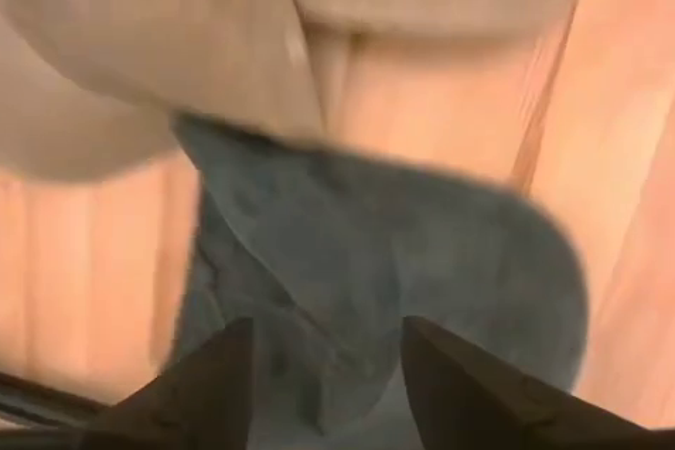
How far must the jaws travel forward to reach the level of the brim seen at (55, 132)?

17.5 cm.

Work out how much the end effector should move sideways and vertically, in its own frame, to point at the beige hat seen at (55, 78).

Left: 14.1 cm, then up: 6.0 cm.

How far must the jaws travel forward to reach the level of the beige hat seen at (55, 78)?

17.6 cm.

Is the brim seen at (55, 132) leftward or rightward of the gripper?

Left.

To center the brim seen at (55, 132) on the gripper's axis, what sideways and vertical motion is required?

Left: 14.6 cm, then up: 3.1 cm.

